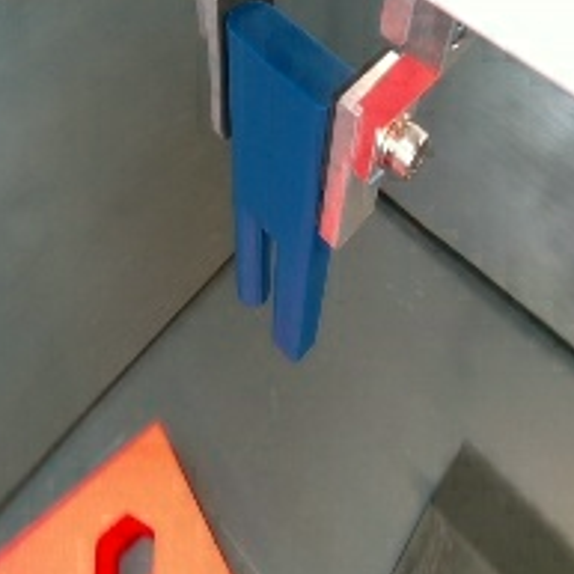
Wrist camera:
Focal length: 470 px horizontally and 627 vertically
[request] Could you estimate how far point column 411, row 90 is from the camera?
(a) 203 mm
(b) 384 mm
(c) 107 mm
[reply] (c) 107 mm
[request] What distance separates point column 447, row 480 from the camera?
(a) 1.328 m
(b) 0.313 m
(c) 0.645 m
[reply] (b) 0.313 m
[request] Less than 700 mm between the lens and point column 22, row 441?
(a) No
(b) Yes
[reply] (b) Yes
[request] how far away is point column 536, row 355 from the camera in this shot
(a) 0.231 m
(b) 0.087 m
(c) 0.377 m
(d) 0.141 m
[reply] (c) 0.377 m
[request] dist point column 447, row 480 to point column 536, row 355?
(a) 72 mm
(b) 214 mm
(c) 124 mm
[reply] (c) 124 mm
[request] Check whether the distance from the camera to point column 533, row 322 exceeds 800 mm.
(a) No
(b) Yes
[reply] (a) No
